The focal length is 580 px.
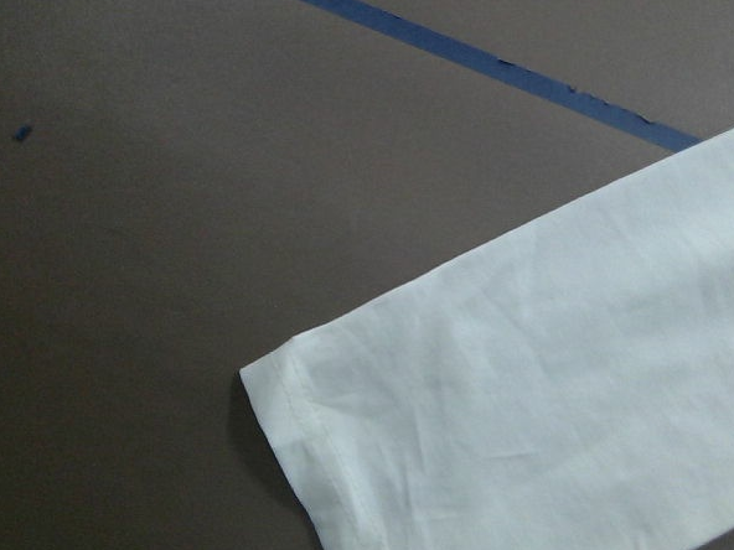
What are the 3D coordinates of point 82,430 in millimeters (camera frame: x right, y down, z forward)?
(-95, 52, 193)

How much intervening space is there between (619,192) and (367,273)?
105 mm

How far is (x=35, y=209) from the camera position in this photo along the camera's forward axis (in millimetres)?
209

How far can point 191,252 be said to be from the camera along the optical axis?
0.210m

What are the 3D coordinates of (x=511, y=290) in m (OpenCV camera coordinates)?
(0.054, 0.006, 0.214)

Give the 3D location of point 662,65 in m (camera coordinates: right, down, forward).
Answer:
(0.125, -0.089, 0.242)

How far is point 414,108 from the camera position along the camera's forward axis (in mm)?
229

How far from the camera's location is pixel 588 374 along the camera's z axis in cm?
20.8

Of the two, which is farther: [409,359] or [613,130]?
[613,130]

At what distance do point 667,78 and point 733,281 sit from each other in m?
0.089

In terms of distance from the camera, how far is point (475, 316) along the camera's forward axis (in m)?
0.210

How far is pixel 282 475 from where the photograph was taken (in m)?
0.195

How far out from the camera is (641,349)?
0.212 meters

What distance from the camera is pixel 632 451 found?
20.2cm

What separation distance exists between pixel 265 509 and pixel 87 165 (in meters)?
0.139

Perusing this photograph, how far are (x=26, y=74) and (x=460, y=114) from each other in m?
0.167

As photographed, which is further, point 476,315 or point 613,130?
point 613,130

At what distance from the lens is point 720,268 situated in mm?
221

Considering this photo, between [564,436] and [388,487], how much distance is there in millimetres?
65

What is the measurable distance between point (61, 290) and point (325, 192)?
10.0 centimetres

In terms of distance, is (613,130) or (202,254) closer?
(202,254)
